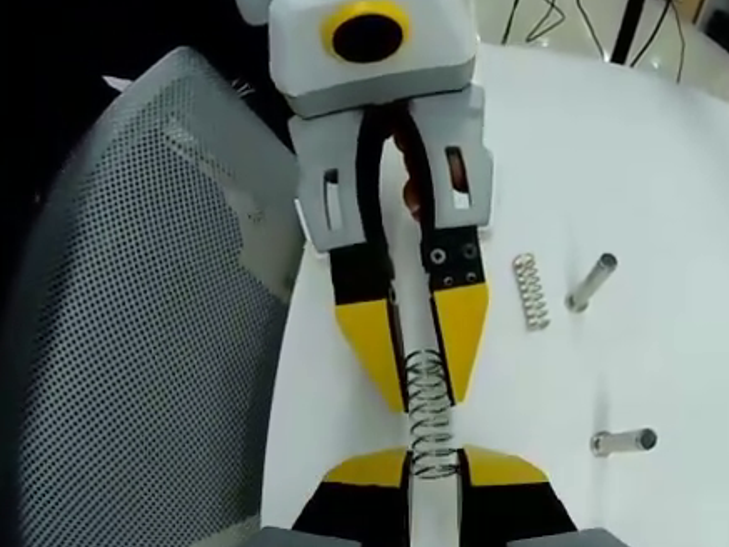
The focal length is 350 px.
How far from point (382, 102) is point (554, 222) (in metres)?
0.183

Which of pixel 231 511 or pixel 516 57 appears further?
pixel 516 57

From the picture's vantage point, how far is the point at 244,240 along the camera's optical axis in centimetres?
26.2

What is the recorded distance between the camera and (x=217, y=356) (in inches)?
9.14

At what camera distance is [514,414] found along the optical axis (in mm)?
188

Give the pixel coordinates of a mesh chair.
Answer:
(144, 371)

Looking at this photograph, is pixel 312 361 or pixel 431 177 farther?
pixel 312 361

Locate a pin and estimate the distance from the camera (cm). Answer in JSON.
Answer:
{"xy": [593, 279], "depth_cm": 17.8}

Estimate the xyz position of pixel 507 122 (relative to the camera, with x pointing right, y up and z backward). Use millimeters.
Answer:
(137, 154, -310)

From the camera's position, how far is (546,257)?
234 mm

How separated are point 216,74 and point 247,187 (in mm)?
94

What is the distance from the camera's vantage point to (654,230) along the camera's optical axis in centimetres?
22.5

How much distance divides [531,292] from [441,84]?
6.17 inches

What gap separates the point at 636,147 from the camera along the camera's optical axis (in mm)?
273

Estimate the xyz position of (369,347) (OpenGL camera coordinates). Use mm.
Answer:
(2, -28, -135)

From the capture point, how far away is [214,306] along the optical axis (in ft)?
0.769

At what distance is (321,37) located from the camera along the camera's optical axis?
94mm

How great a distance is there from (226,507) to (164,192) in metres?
0.221

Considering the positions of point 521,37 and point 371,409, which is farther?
point 521,37
